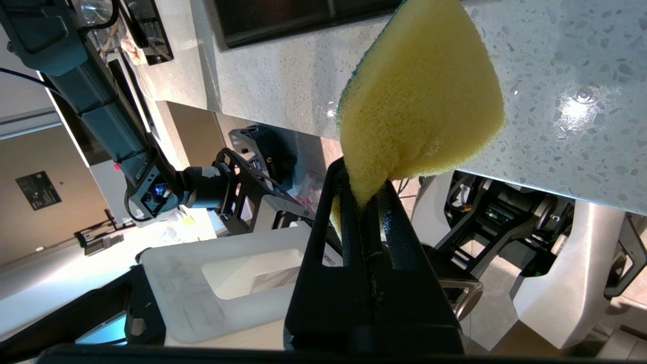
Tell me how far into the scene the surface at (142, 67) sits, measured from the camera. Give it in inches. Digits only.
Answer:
44.9
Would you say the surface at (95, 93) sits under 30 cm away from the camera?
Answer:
No
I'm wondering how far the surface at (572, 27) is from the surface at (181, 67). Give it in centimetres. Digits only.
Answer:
73.5
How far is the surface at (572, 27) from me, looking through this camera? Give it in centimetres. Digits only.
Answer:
14.2
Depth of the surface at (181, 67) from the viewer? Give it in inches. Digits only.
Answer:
28.2
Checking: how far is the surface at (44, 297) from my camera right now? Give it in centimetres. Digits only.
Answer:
287.1
